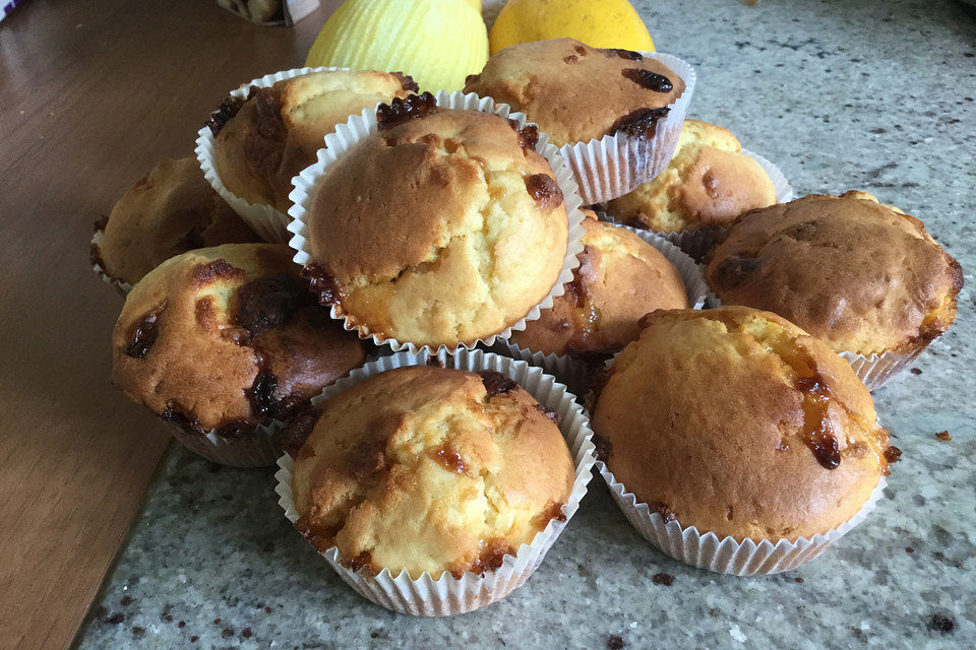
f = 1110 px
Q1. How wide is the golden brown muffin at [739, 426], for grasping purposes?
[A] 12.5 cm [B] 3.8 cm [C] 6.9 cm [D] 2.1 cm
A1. C

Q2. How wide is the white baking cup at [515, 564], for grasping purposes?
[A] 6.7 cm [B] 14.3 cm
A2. A

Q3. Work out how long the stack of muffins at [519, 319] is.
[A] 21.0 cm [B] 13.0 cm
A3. A

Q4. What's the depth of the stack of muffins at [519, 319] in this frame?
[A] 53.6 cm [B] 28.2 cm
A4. B

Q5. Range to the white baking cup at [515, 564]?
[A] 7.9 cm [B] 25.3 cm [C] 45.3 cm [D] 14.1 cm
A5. B

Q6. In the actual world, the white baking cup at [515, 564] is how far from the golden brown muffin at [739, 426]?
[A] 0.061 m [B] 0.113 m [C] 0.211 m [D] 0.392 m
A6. A

